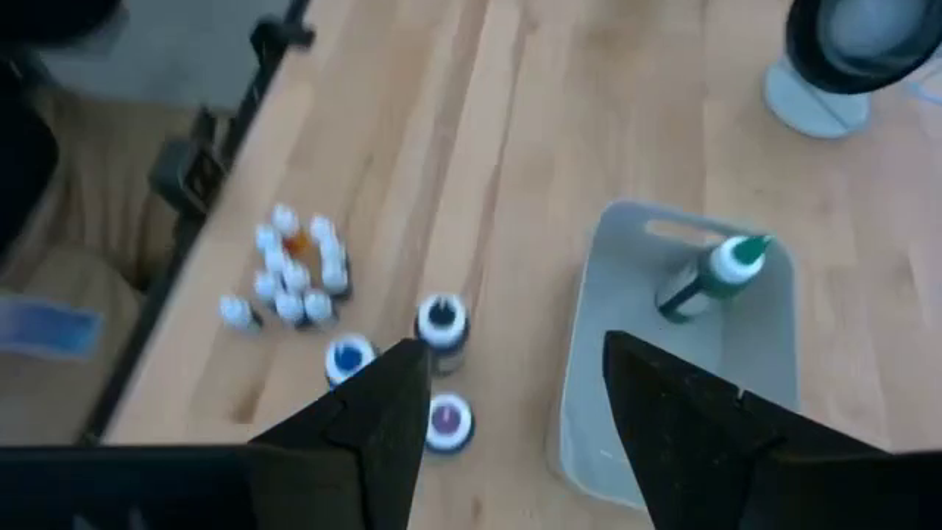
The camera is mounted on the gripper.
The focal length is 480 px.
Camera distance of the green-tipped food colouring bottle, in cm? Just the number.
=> 31.4
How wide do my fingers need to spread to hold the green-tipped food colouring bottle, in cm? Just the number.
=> 3.4
